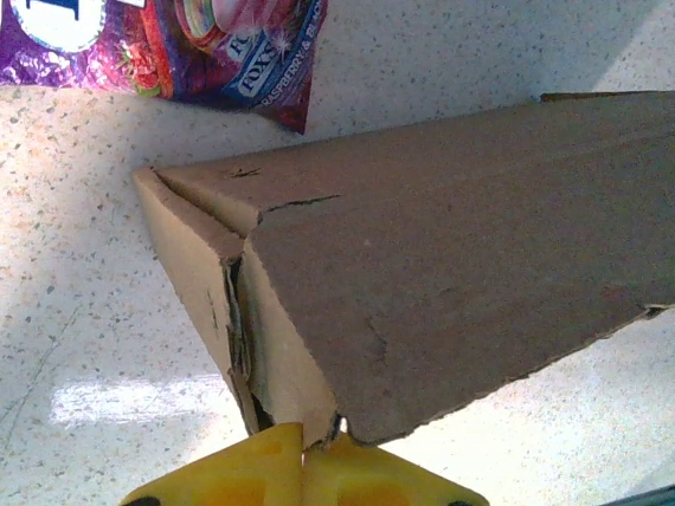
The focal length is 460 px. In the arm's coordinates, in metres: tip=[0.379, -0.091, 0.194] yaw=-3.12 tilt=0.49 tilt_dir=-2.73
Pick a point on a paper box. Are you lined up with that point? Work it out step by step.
Paper box: pixel (486, 260)
Spot straight below the gripper: (244, 375)
Gap right in the image ≈ 0.049 m
Gap up in the image ≈ 0.034 m
Image right, in the arm's axes = (cos(yaw), sin(yaw)) = (cos(-3.12), sin(-3.12)) = (-1.000, -0.022)
Image up, in the arm's axes = (-sin(yaw), cos(yaw)) = (0.022, -1.000)
Move = gap right · image right + gap up · image up = 0.049 · (-1.000, -0.022) + 0.034 · (0.022, -1.000) = (-0.048, -0.035) m
Target = tip + move = (0.379, -0.091) + (-0.048, -0.035) = (0.331, -0.126) m
Length of the move = √((-0.048)² + (-0.035)²) = 0.059 m
Lined up (within 0.02 m)? 0.059 ≥ 0.02, so no
